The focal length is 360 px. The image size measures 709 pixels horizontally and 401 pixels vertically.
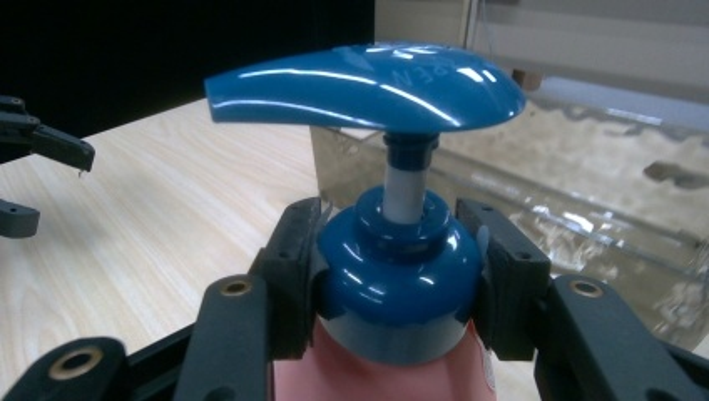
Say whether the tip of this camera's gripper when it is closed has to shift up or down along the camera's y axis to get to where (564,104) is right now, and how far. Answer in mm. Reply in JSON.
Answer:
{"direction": "up", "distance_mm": 87}

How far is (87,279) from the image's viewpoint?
0.26m

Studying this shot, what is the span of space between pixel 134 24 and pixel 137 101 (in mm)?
169

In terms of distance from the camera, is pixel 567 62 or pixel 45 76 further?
pixel 567 62

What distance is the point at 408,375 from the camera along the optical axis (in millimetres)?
71

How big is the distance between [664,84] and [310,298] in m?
1.59

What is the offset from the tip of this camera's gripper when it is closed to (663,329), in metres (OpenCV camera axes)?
(0.135, 0.052, 0.055)

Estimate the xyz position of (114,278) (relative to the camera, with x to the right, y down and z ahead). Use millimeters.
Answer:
(-171, 55, 258)

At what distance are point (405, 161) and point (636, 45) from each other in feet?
5.13

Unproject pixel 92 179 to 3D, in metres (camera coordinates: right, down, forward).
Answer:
(-0.263, -0.022, 0.364)

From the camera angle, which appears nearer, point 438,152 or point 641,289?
point 641,289

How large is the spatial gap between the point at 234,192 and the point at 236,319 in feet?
0.97

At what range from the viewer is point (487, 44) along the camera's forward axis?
1.52 m

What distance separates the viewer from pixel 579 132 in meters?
0.29

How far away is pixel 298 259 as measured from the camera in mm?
69

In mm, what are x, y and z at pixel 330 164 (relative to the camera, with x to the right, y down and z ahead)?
(-18, -29, 284)

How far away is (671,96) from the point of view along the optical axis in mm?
1203

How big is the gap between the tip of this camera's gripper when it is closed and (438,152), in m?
0.29

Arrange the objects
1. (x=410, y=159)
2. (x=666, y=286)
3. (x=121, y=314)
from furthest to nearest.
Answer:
1. (x=121, y=314)
2. (x=666, y=286)
3. (x=410, y=159)

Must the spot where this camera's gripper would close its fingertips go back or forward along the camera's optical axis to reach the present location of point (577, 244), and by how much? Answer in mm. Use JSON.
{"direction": "forward", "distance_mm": 59}

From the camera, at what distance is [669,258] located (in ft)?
0.84

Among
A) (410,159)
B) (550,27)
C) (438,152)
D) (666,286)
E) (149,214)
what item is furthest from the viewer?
(550,27)

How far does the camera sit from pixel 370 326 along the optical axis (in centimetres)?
6.7

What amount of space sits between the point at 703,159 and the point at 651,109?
1948 millimetres

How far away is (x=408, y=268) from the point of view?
0.220 feet

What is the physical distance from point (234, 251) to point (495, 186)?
0.762 feet
